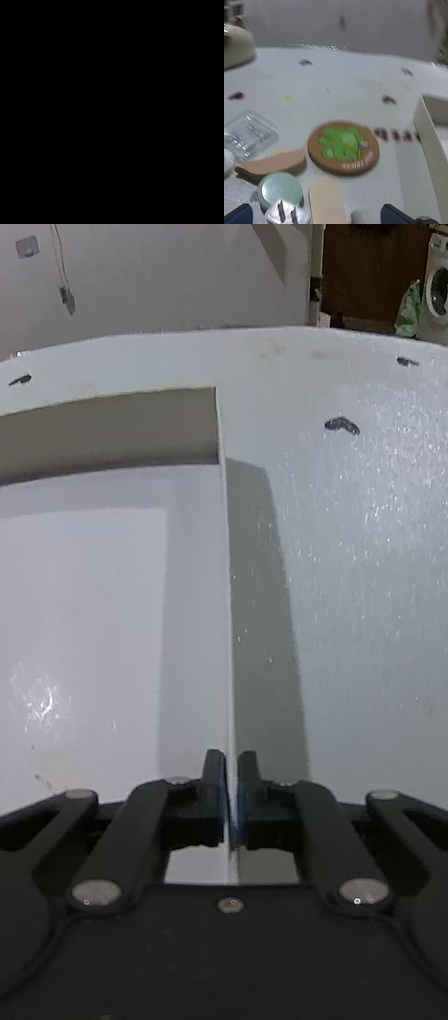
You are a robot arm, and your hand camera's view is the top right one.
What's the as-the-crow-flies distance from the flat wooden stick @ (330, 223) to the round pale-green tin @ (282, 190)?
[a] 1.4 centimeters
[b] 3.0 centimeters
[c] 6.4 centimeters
[c] 6.4 centimeters
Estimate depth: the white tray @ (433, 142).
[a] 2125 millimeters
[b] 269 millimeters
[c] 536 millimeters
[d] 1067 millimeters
[b] 269 millimeters
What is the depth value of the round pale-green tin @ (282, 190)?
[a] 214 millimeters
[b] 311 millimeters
[a] 214 millimeters
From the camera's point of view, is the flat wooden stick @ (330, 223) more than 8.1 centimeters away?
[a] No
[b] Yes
[b] Yes
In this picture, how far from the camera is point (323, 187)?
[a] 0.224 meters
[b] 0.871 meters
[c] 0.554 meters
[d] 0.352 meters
[a] 0.224 meters
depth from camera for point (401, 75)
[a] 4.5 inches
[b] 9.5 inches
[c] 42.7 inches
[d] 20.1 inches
[d] 20.1 inches
